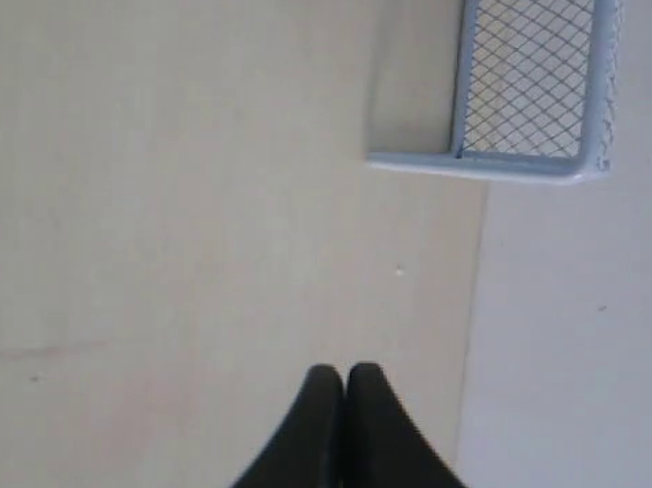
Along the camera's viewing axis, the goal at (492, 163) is 31.4 centimeters out.
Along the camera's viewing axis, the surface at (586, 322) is 42.5 centimeters out.
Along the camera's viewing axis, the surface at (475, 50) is 42.4 centimeters out.
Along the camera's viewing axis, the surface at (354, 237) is 37.2 centimeters out.
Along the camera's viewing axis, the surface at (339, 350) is 37.5 centimeters out.
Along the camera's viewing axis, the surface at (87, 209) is 25.8 centimeters out.
